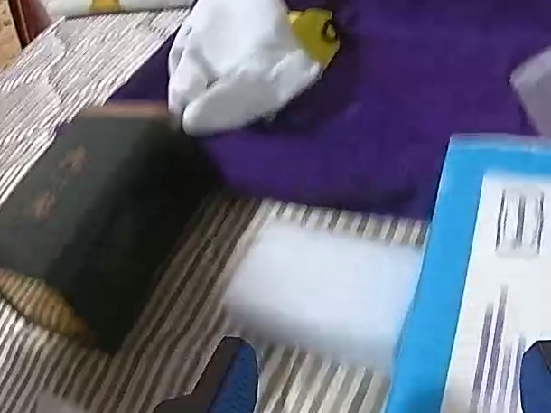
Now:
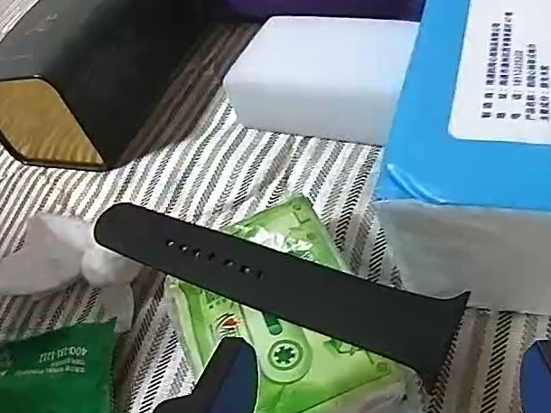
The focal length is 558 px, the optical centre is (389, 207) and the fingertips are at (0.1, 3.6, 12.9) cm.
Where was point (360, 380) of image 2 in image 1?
out of view
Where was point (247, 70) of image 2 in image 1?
[243, 291]
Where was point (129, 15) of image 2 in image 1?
[125, 205]
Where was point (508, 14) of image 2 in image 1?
[503, 291]
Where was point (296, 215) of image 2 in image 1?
out of view
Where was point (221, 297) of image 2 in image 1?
out of view
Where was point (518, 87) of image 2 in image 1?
[502, 399]
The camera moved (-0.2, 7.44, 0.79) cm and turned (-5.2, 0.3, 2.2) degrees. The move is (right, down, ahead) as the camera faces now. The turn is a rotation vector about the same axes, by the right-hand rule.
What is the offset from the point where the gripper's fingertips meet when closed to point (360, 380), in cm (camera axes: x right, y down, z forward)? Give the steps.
In image 1: out of view, so can't triangulate
Depth by eye ≈ 14.5 cm
Right of the camera = (x - centre x) × depth / focal length = (360 - 389) × 14.5 / 558 = -0.8 cm
Down from the camera = (y - centre y) × depth / focal length = (380 - 207) × 14.5 / 558 = 4.5 cm
Offset = (right, down, depth) - fingertips = (-0.8, 4.5, 14.5) - (0.1, 3.6, 12.9) = (-0.9, 0.9, 1.6) cm
Between the fingers? maybe
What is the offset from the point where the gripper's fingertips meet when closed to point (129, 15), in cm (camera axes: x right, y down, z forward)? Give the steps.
In image 1: (125, 205)
Lens distortion: too large to triangulate
Depth by eye ≈ 23.8 cm
Right of the camera ≈ -12.6 cm
Down from the camera ≈ -9.3 cm
Offset = (right, down, depth) - fingertips = (-12.6, -9.3, 23.8) - (0.1, 3.6, 12.9) = (-12.7, -12.9, 10.9) cm
Between the fingers? no
